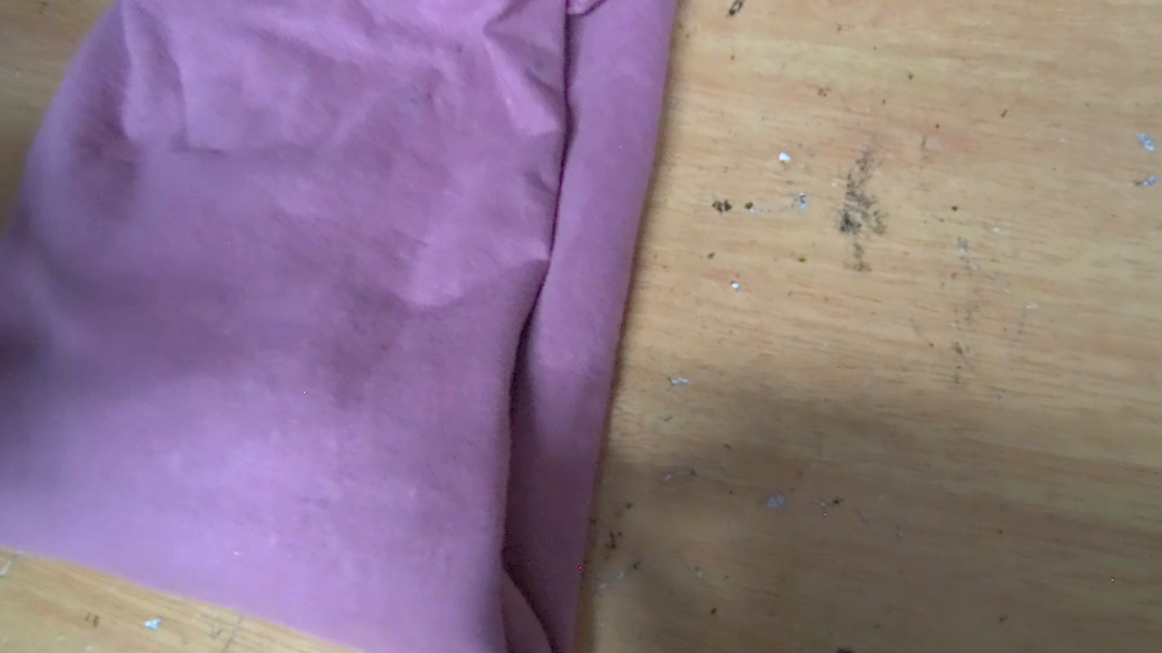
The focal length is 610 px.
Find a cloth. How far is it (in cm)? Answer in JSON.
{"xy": [276, 391], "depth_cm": 14.0}
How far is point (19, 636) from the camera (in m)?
0.162
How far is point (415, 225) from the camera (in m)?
0.156
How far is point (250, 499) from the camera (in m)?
0.139
